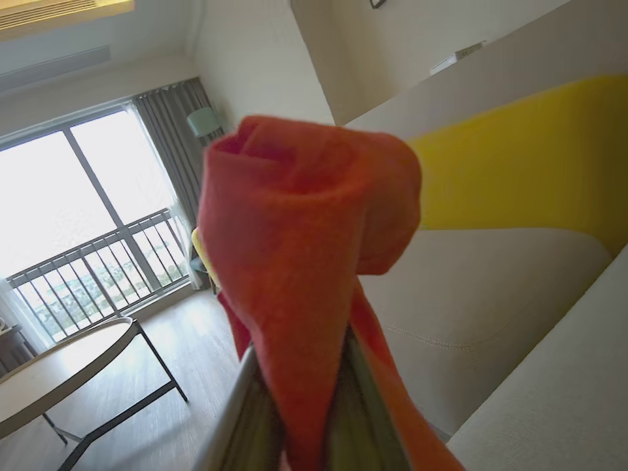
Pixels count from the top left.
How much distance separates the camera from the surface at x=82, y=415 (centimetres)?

171.8

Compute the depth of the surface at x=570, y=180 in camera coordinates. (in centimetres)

81.6

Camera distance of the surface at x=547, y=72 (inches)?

36.1

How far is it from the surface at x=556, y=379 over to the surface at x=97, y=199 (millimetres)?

3854

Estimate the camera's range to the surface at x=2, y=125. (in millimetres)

2698

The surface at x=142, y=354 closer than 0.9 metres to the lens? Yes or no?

No.

